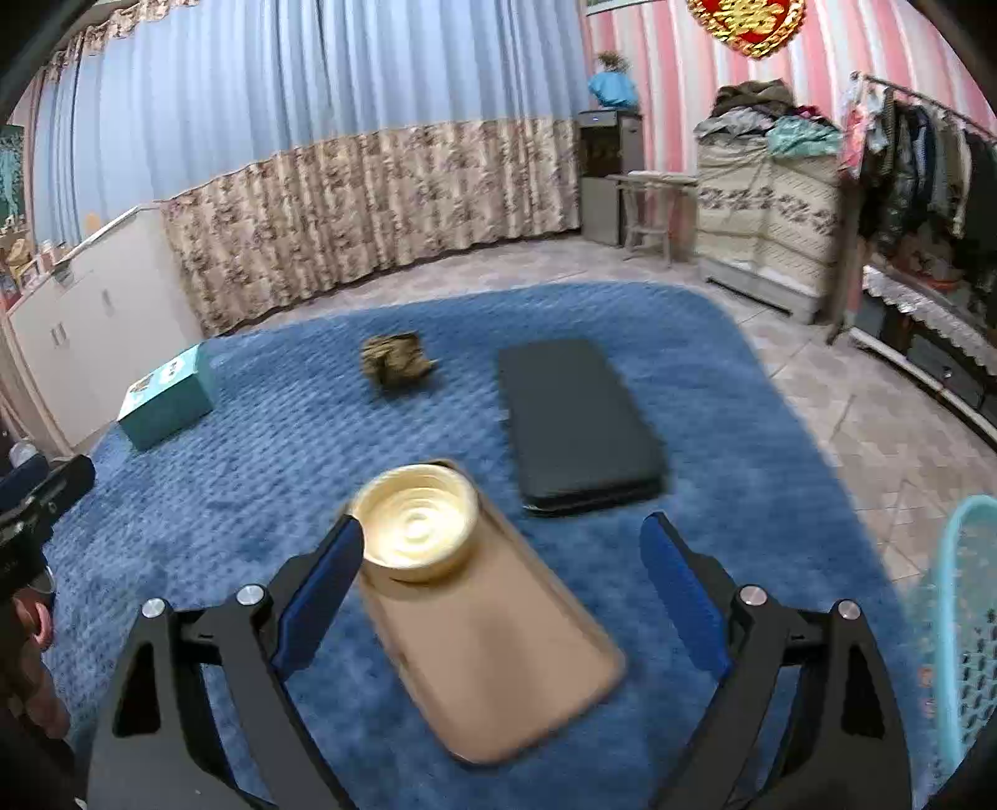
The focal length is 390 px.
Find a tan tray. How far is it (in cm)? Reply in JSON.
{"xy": [499, 661], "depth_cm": 12.8}
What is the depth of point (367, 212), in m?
1.999
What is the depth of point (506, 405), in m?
0.239
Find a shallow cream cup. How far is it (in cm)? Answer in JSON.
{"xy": [418, 521], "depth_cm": 17.7}
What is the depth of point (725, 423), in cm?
21.4
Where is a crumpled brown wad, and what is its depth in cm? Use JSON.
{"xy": [396, 364], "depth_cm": 26.1}
